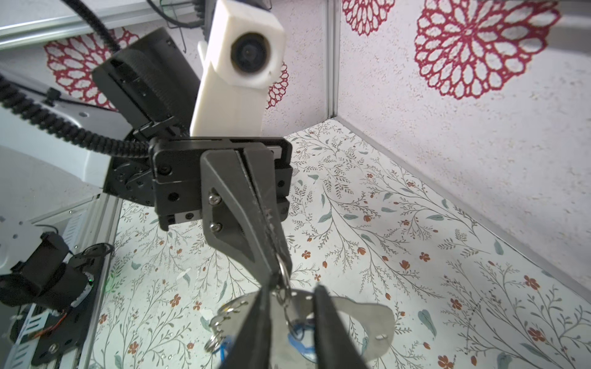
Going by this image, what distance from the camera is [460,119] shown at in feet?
1.365

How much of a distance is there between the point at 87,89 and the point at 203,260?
0.463 metres

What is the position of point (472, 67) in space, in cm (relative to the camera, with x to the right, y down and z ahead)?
(31.9, -18.8, 36.9)

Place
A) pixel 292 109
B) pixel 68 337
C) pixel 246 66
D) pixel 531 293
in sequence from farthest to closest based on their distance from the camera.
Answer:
pixel 292 109
pixel 68 337
pixel 531 293
pixel 246 66

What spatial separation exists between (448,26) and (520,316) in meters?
0.458

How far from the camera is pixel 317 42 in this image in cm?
65.4

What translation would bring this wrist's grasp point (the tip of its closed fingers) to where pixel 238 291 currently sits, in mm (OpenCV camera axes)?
(-99, 139, 278)

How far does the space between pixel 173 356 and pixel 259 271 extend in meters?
0.344

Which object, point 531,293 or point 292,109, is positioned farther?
point 292,109

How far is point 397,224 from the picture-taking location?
0.424m

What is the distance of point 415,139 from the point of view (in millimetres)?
526

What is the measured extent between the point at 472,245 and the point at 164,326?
554mm

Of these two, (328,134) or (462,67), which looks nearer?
(462,67)

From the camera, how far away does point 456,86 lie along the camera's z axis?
0.402 metres

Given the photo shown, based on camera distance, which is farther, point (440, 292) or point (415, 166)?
point (415, 166)

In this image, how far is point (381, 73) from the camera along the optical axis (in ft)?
1.801

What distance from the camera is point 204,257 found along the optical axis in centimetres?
42.8

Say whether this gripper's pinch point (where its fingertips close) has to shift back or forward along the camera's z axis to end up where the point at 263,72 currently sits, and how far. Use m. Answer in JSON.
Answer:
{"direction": "forward", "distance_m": 0.023}

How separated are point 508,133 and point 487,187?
0.351ft

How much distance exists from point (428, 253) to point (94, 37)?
2.586 ft

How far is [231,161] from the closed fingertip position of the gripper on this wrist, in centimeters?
7.7

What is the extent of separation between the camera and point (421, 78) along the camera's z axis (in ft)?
1.501

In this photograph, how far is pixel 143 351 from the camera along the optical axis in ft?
1.065

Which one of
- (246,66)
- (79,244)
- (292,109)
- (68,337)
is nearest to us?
(246,66)

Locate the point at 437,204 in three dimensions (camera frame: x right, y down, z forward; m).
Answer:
(0.310, 0.050, 0.444)

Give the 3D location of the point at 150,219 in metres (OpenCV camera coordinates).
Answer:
(-0.363, 0.095, 0.522)

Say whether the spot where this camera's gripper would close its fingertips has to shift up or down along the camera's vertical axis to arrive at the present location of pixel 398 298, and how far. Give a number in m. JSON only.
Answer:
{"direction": "down", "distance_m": 0.129}
